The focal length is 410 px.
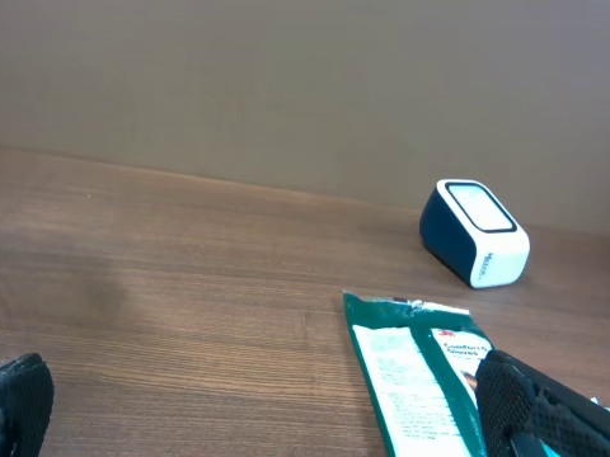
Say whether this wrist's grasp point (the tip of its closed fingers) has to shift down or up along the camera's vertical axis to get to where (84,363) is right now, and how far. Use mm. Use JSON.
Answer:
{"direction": "down", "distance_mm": 64}

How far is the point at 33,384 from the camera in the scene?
0.266ft

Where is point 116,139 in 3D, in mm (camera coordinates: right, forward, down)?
(-270, 567, -128)

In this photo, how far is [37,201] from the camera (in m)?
0.451

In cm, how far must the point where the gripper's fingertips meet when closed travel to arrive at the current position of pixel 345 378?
25.3

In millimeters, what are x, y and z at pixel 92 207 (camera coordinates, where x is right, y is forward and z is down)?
(-252, 466, -25)

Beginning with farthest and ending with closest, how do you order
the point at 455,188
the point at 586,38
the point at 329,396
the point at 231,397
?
the point at 586,38
the point at 455,188
the point at 329,396
the point at 231,397

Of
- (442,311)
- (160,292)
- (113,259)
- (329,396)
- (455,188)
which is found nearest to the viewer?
(329,396)

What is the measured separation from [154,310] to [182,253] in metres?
0.094

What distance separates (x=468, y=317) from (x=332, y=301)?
135 mm

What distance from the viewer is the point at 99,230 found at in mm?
429

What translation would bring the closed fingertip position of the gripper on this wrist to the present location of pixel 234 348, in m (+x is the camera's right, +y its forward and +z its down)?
(-0.048, 0.235, 0.063)

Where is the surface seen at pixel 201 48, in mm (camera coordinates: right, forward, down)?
(-134, 522, -233)

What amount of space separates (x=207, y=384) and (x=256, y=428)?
4.8cm

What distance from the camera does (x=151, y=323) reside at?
332 mm

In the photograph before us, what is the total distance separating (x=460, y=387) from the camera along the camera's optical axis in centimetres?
32.8

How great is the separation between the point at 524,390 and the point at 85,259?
0.393m

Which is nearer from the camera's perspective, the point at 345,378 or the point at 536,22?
the point at 345,378

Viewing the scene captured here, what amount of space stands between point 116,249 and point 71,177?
0.187m

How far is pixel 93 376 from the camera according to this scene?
275 mm

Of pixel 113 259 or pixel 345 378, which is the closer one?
pixel 345 378

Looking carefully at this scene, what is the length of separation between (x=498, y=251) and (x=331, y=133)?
27.1 cm

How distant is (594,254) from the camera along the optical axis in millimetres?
665

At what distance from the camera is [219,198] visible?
558 millimetres

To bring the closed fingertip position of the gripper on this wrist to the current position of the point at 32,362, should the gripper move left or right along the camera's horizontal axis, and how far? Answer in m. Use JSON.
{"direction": "left", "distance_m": 0.048}

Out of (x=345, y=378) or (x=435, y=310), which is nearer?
(x=345, y=378)

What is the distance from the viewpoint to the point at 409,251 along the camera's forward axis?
0.539 m
